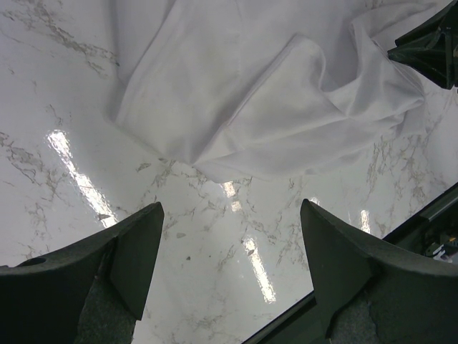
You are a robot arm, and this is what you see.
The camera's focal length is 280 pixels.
Please say if the white cloth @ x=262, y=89 is on the left or right of the tool. -> right
The white cloth: how far in front of the fingers, along the direction the hand points? -> 17.7 centimeters
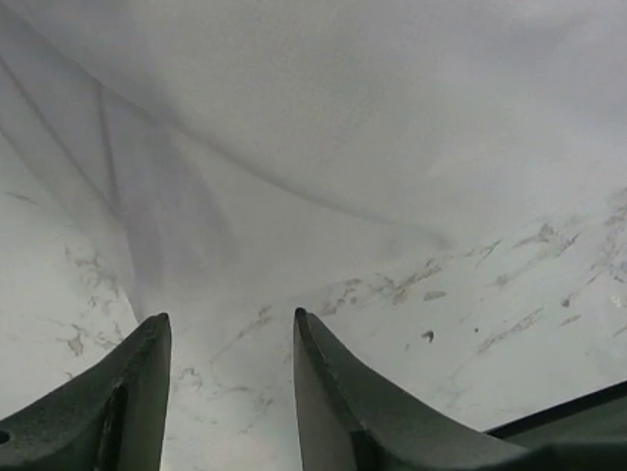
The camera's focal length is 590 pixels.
Please say if the white cloth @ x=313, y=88 is on the left or right of the tool. -> right
The white cloth: how far in front of the fingers, along the direction the hand points? -> 3.5 centimeters
